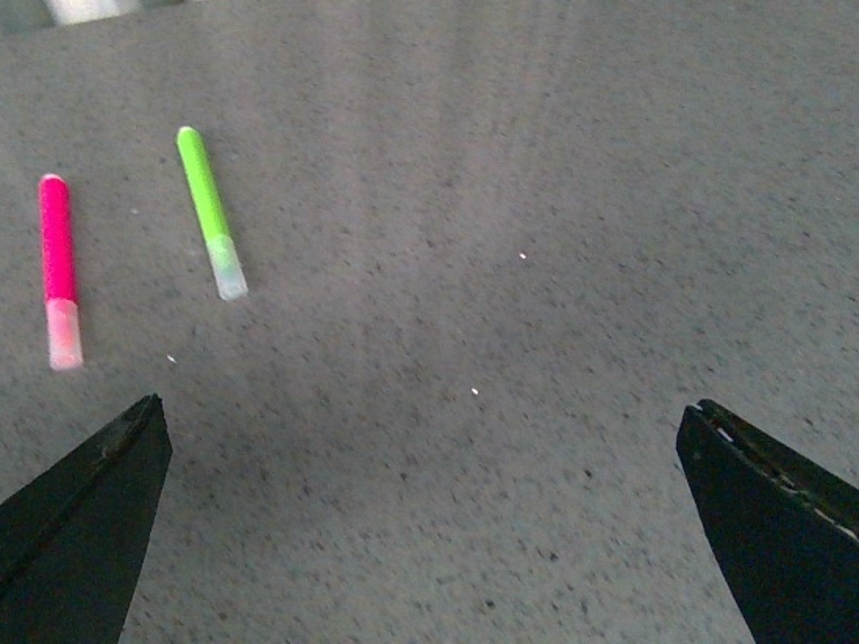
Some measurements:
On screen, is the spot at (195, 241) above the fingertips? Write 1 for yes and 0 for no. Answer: 1.
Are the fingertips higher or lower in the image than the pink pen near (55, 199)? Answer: In the image, the fingertips appear lower than the pink pen near (55, 199).
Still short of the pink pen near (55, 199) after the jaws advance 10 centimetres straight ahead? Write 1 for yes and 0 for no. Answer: 1
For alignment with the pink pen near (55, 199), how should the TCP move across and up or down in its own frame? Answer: Move 19.2 centimetres to the left and 7.7 centimetres down.
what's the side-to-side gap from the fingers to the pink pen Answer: From here, 19.2 centimetres to the left.
